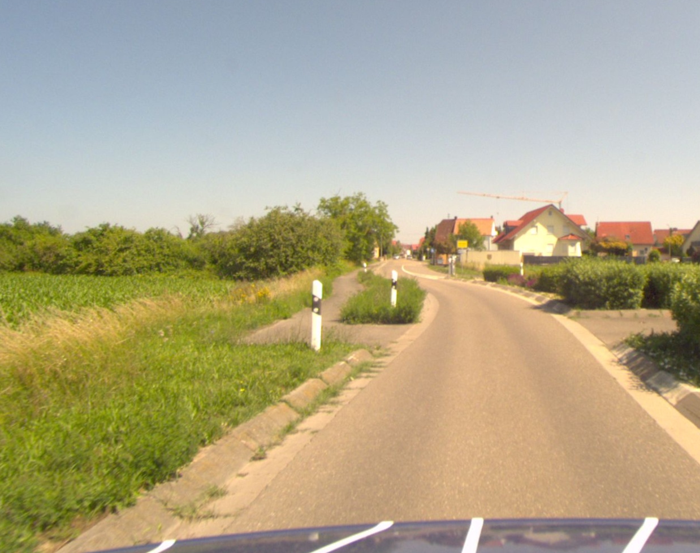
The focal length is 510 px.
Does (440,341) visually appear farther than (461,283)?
No

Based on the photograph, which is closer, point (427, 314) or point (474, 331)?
point (474, 331)

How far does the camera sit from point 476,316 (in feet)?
45.4

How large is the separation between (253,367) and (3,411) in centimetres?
273

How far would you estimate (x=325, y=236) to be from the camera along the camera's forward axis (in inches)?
1896

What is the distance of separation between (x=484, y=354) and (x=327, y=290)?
13.9 metres

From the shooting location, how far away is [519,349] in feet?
29.2

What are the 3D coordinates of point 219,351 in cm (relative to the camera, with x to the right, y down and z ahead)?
(-187, 116, 882)

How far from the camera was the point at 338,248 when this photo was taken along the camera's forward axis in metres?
47.4

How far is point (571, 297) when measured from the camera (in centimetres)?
1290

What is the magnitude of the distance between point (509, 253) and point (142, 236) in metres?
46.7

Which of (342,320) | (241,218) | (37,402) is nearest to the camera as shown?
(37,402)

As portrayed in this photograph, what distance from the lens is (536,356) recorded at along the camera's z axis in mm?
8053

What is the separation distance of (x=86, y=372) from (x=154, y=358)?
6.91 ft

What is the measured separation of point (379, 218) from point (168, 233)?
23.3 metres

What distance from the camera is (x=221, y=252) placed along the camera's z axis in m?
53.1

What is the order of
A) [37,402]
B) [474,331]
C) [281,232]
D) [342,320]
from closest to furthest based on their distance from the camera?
[37,402], [474,331], [342,320], [281,232]

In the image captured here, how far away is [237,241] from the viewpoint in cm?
4930

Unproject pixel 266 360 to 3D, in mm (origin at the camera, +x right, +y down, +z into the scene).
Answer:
(-1121, 1236, 8236)

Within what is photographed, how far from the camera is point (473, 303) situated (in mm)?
17736

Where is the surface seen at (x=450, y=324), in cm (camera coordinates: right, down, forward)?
(257, 121, 1260)

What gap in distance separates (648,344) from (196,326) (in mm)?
8715

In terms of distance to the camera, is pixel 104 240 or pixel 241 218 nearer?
pixel 241 218
